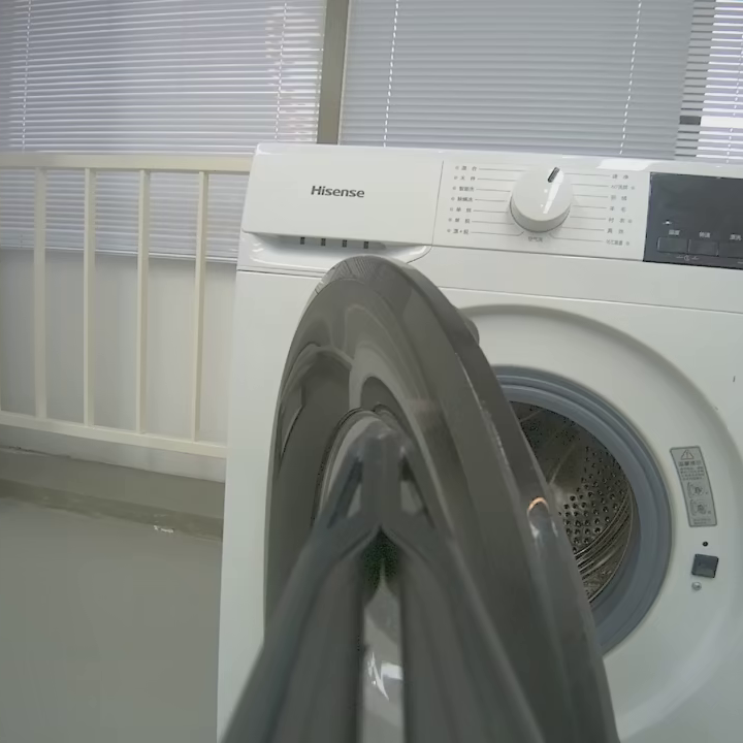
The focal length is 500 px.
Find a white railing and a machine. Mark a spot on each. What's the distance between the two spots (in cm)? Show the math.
White railing: at (188, 166), depth ≈ 107.1 cm
Machine: at (656, 285), depth ≈ 43.7 cm
Difference across the image ≈ 76.2 cm
Depth difference = 107.1 - 43.7 = 63.4 cm
Distance = √(difference across the image² + depth difference²) = √(76.2² + 63.4²) = 99.1 cm
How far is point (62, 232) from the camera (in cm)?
120.1
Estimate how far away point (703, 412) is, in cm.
44.5
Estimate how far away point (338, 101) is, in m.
1.14
